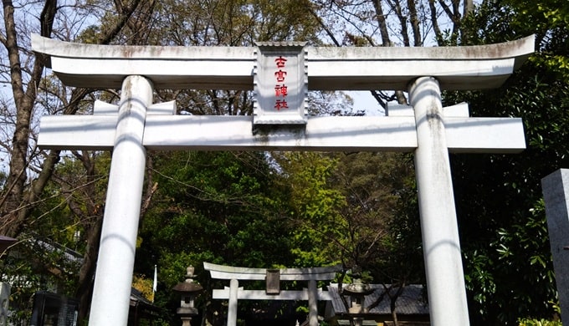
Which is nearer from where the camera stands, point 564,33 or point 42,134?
point 42,134

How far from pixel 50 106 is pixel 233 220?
367 inches

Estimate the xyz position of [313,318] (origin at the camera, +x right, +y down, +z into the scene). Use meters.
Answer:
(0.67, 3.62, 11.19)

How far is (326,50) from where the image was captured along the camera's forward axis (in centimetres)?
578

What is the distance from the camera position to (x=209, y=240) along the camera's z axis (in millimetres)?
17109

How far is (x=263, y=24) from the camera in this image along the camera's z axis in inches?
512

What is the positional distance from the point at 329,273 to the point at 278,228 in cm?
586

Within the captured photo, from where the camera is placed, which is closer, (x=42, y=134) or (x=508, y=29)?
(x=42, y=134)

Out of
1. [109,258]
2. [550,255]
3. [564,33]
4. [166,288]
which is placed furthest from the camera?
[166,288]

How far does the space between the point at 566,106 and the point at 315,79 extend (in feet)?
12.6

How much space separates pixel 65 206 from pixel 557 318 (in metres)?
12.0

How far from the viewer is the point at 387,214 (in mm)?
17750

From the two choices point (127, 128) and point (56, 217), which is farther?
point (56, 217)

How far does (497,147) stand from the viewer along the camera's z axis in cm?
553

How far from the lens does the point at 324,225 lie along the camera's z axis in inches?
691

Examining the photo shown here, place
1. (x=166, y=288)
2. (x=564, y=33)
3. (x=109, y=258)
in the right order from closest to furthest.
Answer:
(x=109, y=258) < (x=564, y=33) < (x=166, y=288)

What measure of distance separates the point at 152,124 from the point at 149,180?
6.75 m

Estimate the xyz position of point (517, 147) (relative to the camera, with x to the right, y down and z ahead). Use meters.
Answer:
(2.68, -0.18, 5.53)

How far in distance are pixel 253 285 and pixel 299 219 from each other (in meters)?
2.76

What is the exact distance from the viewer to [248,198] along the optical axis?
16031 millimetres

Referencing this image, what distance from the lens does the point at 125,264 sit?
5121 mm

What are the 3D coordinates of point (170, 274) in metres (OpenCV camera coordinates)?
(-3.95, 3.87, 16.61)

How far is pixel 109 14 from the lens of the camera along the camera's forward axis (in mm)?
10523
